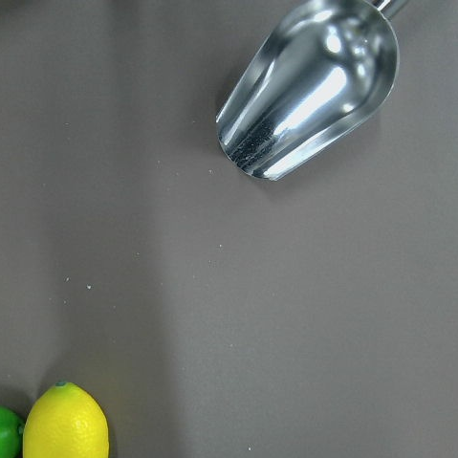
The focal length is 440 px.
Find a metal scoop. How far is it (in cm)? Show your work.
Location: (314, 91)
Endpoints: (270, 36), (363, 122)
Apparent size = sqrt((363 - 270)^2 + (122 - 36)^2) = 127 px
True size ≈ 9.5 cm
Depth = focal length * true size / apparent size = 440 * 9.5 / 127 = 32.9 cm
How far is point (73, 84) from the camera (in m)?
0.367
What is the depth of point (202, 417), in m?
0.386
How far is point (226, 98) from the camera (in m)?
0.365
